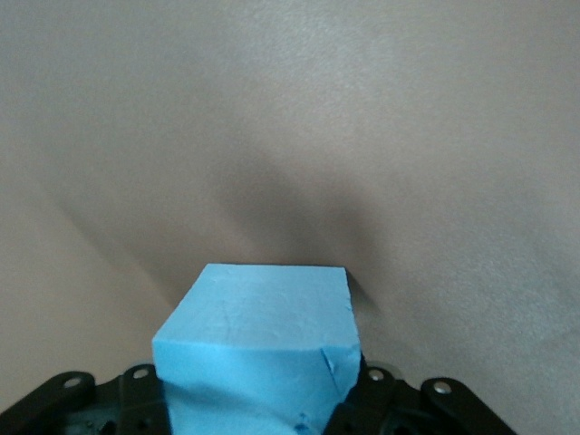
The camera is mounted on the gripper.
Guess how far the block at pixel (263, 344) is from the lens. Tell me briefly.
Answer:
Roughly 105 mm.
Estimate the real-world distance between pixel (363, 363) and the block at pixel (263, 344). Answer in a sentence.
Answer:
They're about 40 mm apart.
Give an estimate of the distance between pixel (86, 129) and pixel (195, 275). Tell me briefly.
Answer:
About 88 mm, straight-line.
